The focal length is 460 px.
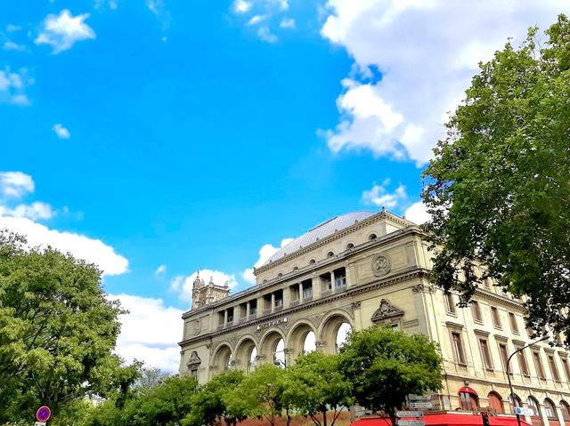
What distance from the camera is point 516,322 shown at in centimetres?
3969

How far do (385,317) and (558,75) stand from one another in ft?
70.8

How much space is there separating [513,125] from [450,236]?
4.93m

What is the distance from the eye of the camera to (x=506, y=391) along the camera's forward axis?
34.0m

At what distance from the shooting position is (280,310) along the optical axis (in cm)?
4331

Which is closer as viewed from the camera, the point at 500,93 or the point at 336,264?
the point at 500,93

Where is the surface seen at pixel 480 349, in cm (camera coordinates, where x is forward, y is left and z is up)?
(3419, -1457, -1015)

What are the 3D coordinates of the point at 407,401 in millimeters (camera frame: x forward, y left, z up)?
(29203, -7794, -12017)

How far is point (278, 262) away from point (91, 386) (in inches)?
1011

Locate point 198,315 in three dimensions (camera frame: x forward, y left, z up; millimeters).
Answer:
(54562, 10326, -12180)

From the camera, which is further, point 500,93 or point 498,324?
point 498,324

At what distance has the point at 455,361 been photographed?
3152 centimetres

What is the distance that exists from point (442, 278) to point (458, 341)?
1361 cm

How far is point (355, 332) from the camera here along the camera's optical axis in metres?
29.1

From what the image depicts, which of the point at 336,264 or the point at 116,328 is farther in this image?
the point at 336,264

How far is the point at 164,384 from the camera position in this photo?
43.1 meters

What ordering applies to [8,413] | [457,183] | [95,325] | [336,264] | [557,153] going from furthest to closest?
[336,264]
[8,413]
[95,325]
[457,183]
[557,153]

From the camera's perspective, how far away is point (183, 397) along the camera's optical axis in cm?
4038

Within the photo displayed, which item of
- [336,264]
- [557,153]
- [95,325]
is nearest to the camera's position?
[557,153]

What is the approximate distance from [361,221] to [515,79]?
84.0 feet

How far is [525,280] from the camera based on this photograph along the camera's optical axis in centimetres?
1752

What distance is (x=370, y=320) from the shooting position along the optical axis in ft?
116

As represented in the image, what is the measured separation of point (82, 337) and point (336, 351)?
20.5 m
